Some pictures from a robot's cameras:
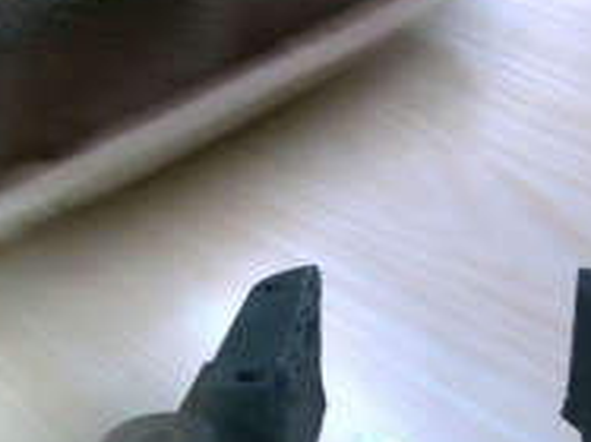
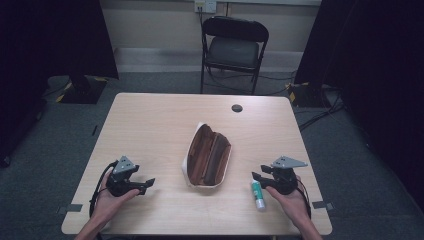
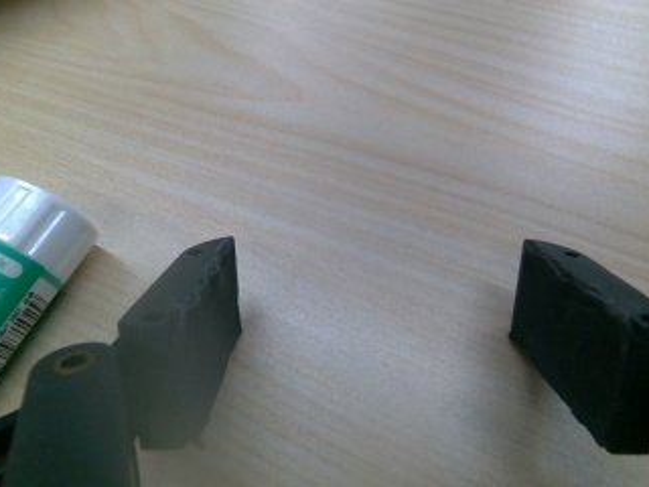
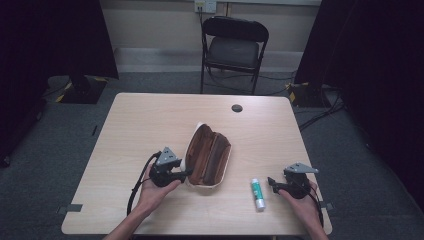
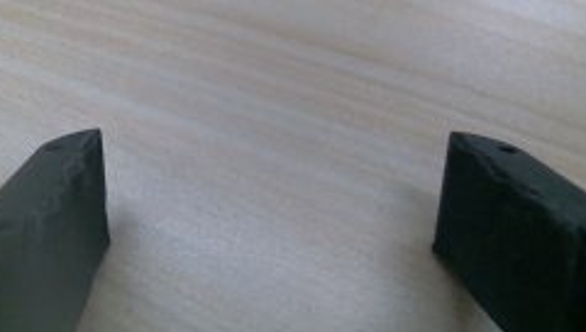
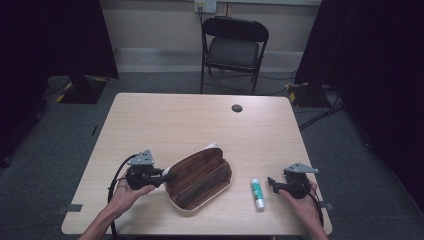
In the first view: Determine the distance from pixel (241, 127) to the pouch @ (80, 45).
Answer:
5.9 cm
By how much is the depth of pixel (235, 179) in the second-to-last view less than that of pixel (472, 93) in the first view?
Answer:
11.3 cm
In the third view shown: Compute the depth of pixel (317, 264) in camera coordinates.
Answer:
11.6 cm
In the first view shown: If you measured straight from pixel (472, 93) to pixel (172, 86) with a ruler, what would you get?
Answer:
9.6 cm
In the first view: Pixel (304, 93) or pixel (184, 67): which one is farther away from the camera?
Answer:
pixel (304, 93)
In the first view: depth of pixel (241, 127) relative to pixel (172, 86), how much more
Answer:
3.4 cm
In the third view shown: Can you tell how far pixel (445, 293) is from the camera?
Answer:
11.1 cm
